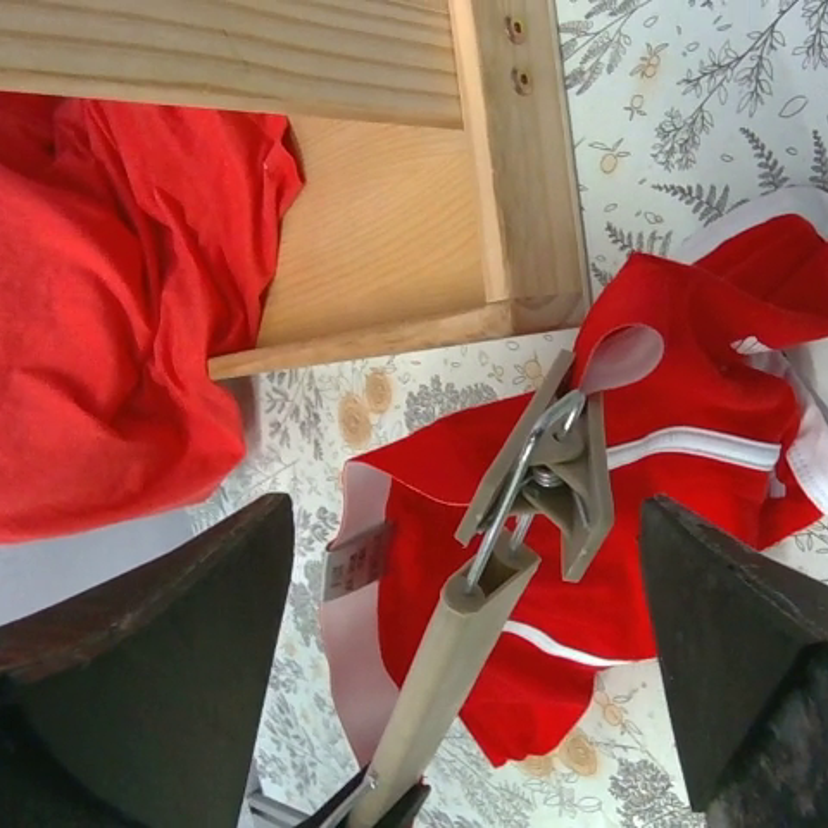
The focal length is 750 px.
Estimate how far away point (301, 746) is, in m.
0.696
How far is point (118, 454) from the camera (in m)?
0.583
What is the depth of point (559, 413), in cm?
15.3
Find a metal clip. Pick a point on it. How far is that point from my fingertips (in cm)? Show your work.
Where the fingertips would meet: at (464, 510), depth ≈ 14.9 cm
Metal clip: at (545, 478), depth ≈ 15.5 cm
Ahead = object depth − fingertip depth = 15.5 − 14.9 = 0.6 cm
Right of the fingertips ≈ 1.7 cm
Down from the fingertips ≈ -0.6 cm
Straight-line distance = √(ahead² + right² + down²) = √(0.6² + 1.7² + (-0.6)²) = 1.9 cm
